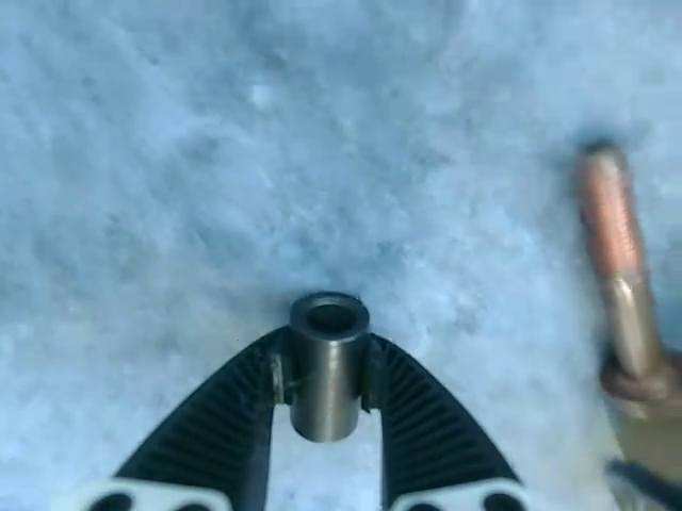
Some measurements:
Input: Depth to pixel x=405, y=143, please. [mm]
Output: 91 mm
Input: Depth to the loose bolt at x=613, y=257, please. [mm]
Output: 98 mm
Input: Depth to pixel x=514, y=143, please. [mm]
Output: 90 mm
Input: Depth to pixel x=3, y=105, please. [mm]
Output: 89 mm
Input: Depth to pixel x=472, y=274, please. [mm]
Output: 110 mm
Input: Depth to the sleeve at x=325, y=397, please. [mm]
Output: 112 mm
